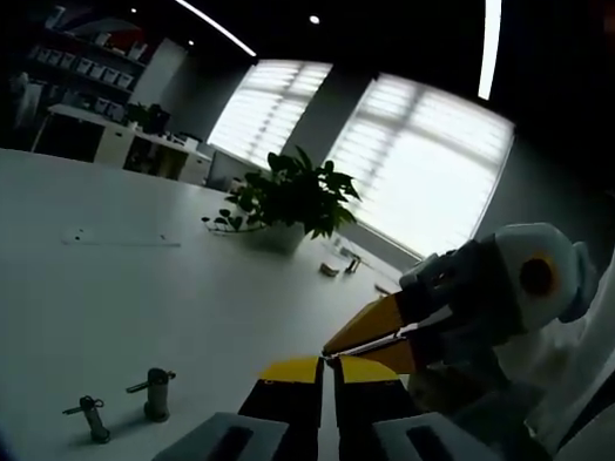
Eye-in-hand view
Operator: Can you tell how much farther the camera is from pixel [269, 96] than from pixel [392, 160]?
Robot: About 99 cm
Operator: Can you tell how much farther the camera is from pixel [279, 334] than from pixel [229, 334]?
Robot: About 6 cm
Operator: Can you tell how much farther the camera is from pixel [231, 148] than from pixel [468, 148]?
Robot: About 158 cm
